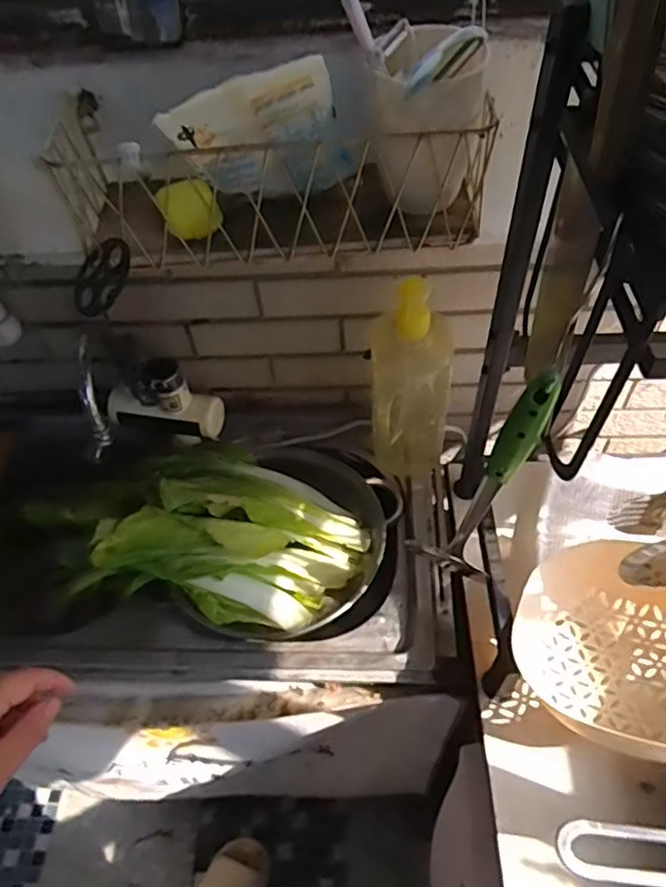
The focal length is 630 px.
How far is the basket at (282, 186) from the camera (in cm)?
51.4
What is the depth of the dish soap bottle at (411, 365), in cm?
74.4
